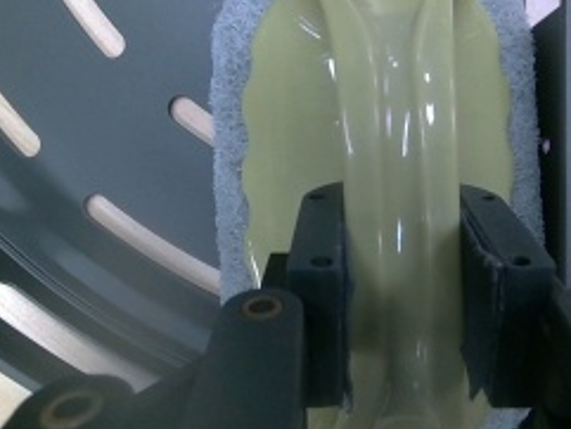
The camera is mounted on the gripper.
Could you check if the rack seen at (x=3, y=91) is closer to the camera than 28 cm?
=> Yes
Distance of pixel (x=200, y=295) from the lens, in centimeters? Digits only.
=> 16.5
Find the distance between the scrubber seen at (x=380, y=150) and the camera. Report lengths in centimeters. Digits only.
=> 8.4
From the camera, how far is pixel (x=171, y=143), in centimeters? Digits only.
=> 15.9
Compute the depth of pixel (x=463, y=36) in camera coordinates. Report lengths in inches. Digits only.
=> 3.9
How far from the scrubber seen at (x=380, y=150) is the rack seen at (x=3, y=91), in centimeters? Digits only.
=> 13.2
